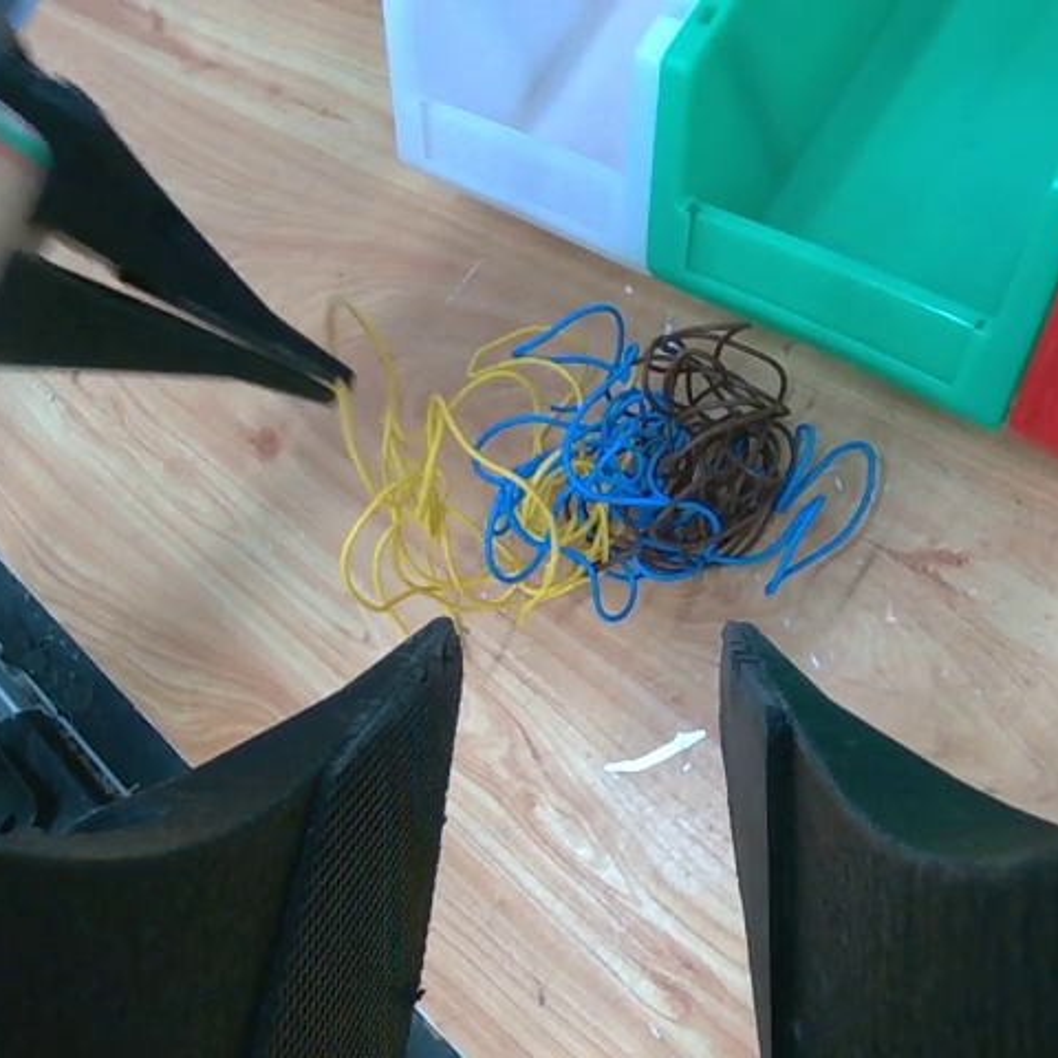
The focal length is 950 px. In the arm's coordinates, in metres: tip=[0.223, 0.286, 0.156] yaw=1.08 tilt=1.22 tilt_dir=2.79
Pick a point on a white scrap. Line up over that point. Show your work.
White scrap: at (653, 757)
Spot straight below the gripper: (788, 737)
Gap right in the image ~ -0.042 m
Gap up in the image ~ -0.004 m
Image right, in the arm's axes = (cos(yaw), sin(yaw)) = (cos(1.08), sin(1.08)) = (0.471, 0.882)
Image up, in the arm's axes = (-sin(yaw), cos(yaw)) = (-0.882, 0.471)
Move = gap right * image right + gap up * image up = -0.042 * (0.471, 0.882) + (-0.004) * (-0.882, 0.471) = (-0.016, -0.039) m
Goal = tip + move = (0.223, 0.286) + (-0.016, -0.039) = (0.207, 0.247) m
Length of the move = sqrt((-0.016)**2 + (-0.039)**2) = 0.042 m
Already lined up (within 0.02 m)? 0.042 >= 0.02, so no
